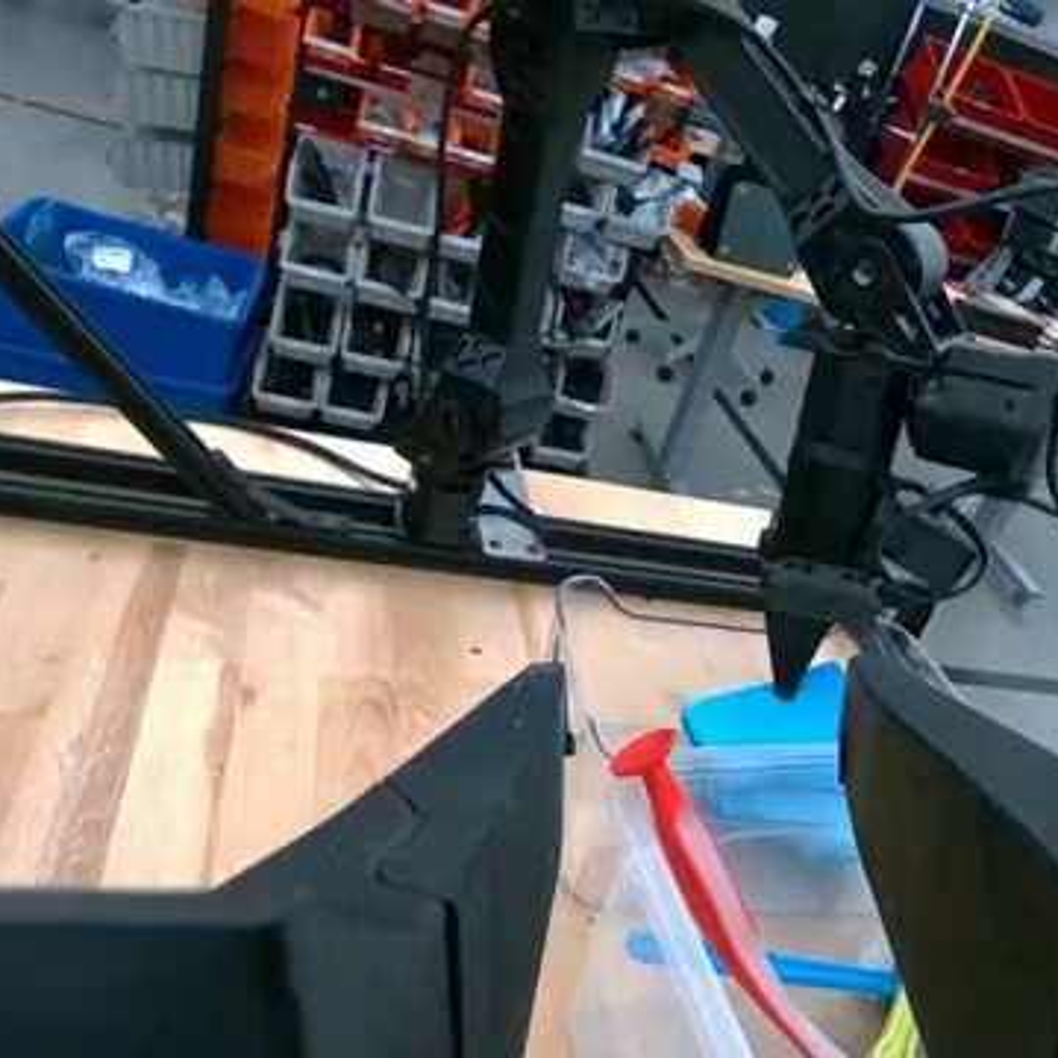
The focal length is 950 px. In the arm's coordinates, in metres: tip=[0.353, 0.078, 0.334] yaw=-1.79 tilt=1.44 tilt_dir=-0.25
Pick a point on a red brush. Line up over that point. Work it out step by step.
Red brush: pixel (721, 912)
Where the gripper would land: below the picture
Gap right in the picture: about 0.092 m
Gap up in the picture: about 0.168 m
Picture right, in the arm's axes = (cos(yaw), sin(yaw)) = (cos(-1.79), sin(-1.79)) = (-0.217, -0.976)
Picture up, in the arm's axes = (-sin(yaw), cos(yaw)) = (0.976, -0.217)
Move = gap right * picture right + gap up * picture up = 0.092 * (-0.217, -0.976) + 0.168 * (0.976, -0.217) = (0.144, -0.126) m
New position = tip + move = (0.353, 0.078) + (0.144, -0.126) = (0.497, -0.048) m
Length of the move = sqrt(0.144^2 + (-0.126)^2) = 0.191 m
Lined up before the move (within 0.02 m)? 0.191 >= 0.02, so no
